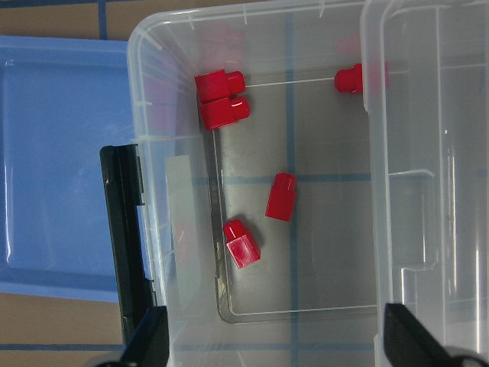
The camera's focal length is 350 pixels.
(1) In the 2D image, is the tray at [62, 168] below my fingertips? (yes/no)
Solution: No.
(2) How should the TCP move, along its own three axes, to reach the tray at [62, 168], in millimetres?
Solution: Go 263 millimetres left, 43 millimetres up and 322 millimetres forward.
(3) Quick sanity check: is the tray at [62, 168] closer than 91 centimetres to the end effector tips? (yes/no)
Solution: yes
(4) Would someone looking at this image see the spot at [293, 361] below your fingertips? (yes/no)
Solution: Yes.
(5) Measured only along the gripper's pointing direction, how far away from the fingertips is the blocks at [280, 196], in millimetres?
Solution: 272 millimetres forward.
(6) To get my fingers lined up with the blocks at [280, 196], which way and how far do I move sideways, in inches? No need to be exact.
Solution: 1 inch right, more or less.
